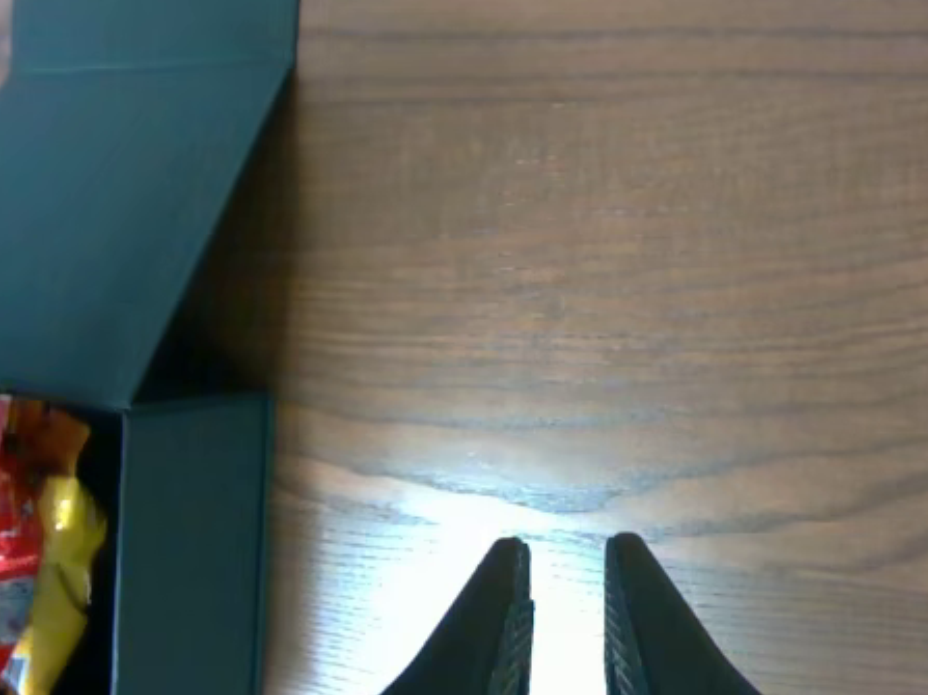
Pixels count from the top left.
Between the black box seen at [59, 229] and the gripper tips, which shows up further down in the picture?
The gripper tips are further down in the picture.

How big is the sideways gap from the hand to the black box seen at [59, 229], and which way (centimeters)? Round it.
Estimate: 24 centimeters to the left.

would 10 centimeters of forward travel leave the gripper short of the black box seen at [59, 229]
yes

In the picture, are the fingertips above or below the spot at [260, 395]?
In the picture, the fingertips are below the spot at [260, 395].

